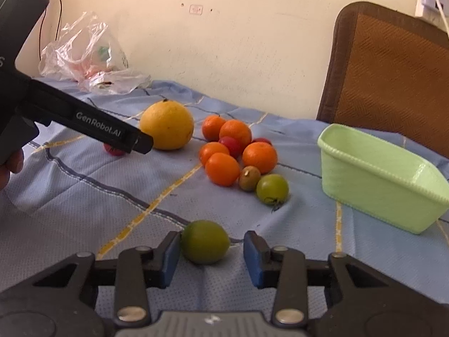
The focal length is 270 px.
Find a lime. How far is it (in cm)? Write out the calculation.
Position in the image: (204, 241)
Endpoints: (205, 219), (205, 265)
Span in pixels = 265 - 219 = 46 px
True span ≈ 2.8 cm
Distance = focal length * true span / span in pixels = 270 * 2.8 / 46 = 16.4 cm
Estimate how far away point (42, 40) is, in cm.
71.7
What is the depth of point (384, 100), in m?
0.437
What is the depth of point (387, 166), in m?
0.332
